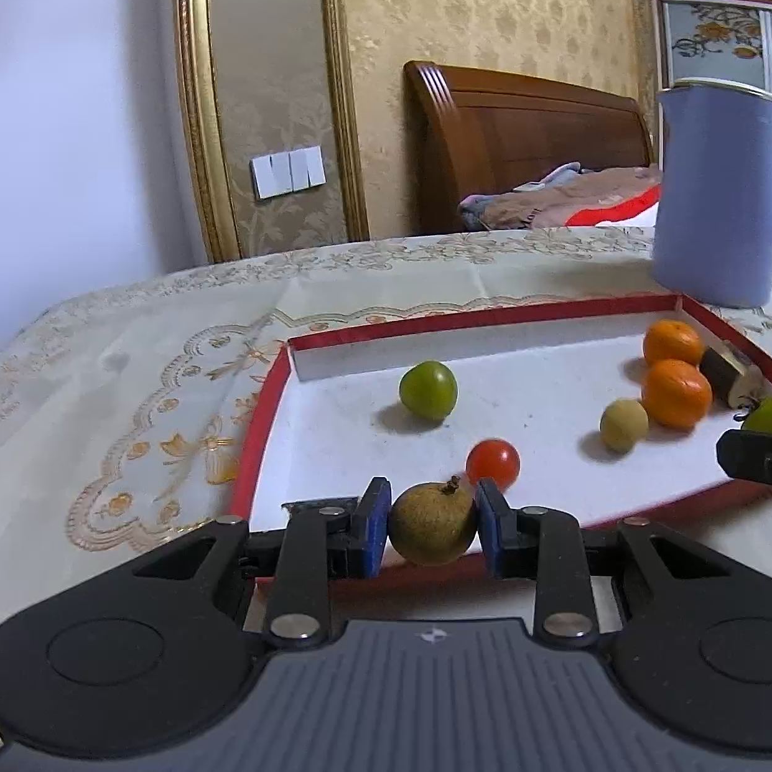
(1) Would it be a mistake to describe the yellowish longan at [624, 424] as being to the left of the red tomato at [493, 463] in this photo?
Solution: yes
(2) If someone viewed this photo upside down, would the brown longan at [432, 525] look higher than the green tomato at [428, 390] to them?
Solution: yes
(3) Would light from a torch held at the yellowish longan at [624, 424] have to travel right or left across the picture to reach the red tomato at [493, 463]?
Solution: left
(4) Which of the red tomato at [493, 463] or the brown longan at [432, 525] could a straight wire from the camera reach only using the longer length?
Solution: the red tomato
